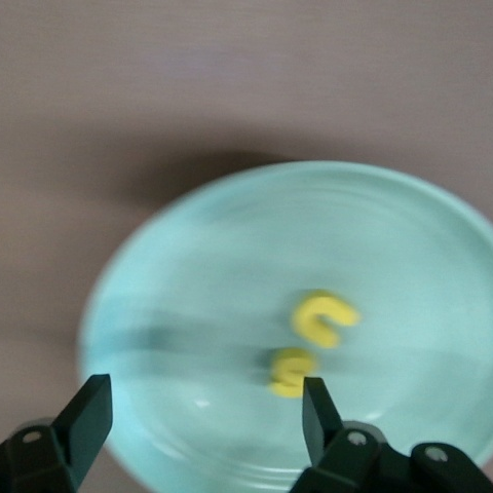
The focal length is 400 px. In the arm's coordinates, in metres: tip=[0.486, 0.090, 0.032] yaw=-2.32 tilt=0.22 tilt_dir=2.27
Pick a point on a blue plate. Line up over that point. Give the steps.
Blue plate: at (191, 305)
Spot straight below the gripper: (216, 345)
Error right in the image: about -0.010 m
Error up in the image: about 0.023 m
Image right, in the arm's axes = (cos(yaw), sin(yaw)) = (cos(-2.32), sin(-2.32)) = (-0.681, -0.732)
Image up, in the arm's axes = (-sin(yaw), cos(yaw)) = (0.732, -0.681)
Move = error right * image right + error up * image up = -0.010 * (-0.681, -0.732) + 0.023 * (0.732, -0.681) = (0.024, -0.008) m
Target = tip + move = (0.486, 0.090) + (0.024, -0.008) = (0.510, 0.082) m
Distance to move = sqrt(0.024^2 + (-0.008)^2) = 0.025 m
Lined up before moving (within 0.02 m)? 0.025 >= 0.02, so no
